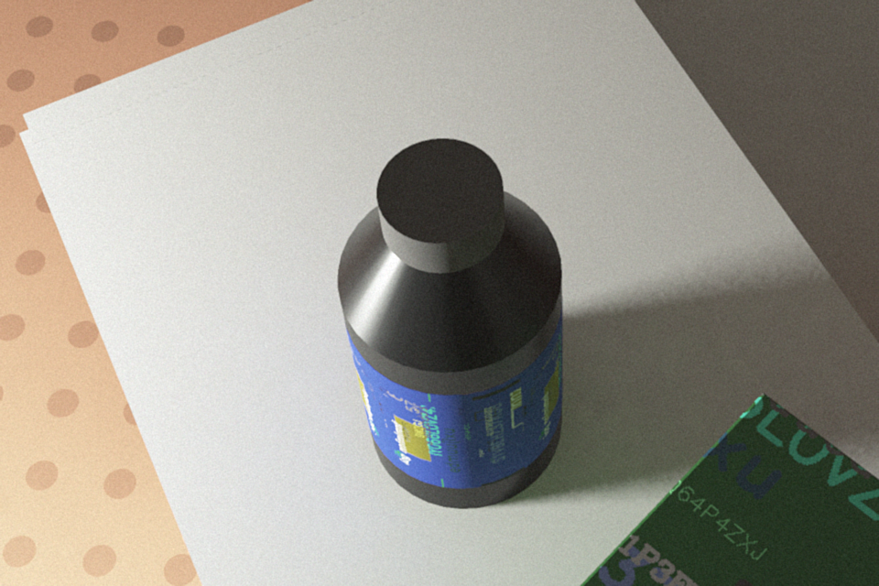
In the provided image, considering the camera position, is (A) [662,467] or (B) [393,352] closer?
(B) [393,352]

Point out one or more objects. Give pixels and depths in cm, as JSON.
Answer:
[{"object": "bottle", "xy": [455, 327], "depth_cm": 38.2}]

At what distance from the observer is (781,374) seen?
1.561ft

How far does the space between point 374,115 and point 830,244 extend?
27.7cm

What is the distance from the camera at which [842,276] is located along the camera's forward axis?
742 mm

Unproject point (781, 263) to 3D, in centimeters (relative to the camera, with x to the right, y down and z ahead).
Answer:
(10.8, -0.9, 49.6)

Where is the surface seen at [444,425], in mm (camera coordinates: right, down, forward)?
(1, 35, 413)

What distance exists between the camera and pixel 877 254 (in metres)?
0.721

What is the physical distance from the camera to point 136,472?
0.791 meters

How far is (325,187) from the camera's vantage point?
522 mm

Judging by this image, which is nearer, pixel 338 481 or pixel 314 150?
pixel 338 481

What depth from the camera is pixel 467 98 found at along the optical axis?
1.763 ft

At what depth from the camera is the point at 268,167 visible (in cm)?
52.8

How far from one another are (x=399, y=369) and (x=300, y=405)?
0.314 ft

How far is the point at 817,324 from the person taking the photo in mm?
484

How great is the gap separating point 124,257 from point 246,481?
0.092m

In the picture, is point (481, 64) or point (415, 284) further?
point (481, 64)

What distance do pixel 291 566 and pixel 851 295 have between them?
39.2 centimetres
